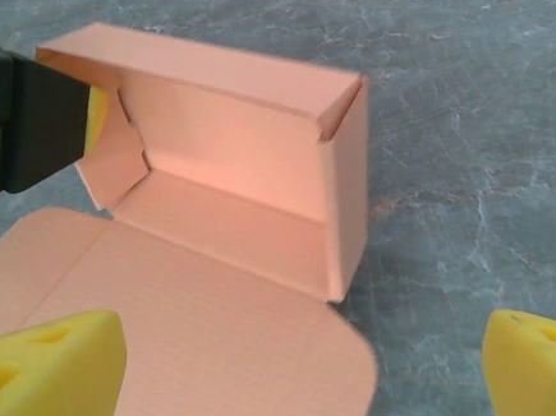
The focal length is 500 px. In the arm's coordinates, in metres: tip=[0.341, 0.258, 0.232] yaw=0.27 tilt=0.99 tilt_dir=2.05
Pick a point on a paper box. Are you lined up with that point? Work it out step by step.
Paper box: at (226, 165)
Going straight down, the gripper lands at: (416, 388)
Offset right in the image: about -0.079 m
Offset up in the image: about 0.105 m
Image right, in the arm's axes = (cos(yaw), sin(yaw)) = (cos(0.27), sin(0.27)) = (0.964, 0.267)
Image up, in the arm's axes = (-sin(yaw), cos(yaw)) = (-0.267, 0.964)
Move = offset right * image right + offset up * image up = -0.079 * (0.964, 0.267) + 0.105 * (-0.267, 0.964) = (-0.104, 0.080) m
Target = tip + move = (0.341, 0.258) + (-0.104, 0.080) = (0.237, 0.338) m
Distance to move = sqrt((-0.104)^2 + 0.080^2) = 0.131 m
Lined up (within 0.02 m)? 0.131 >= 0.02, so no
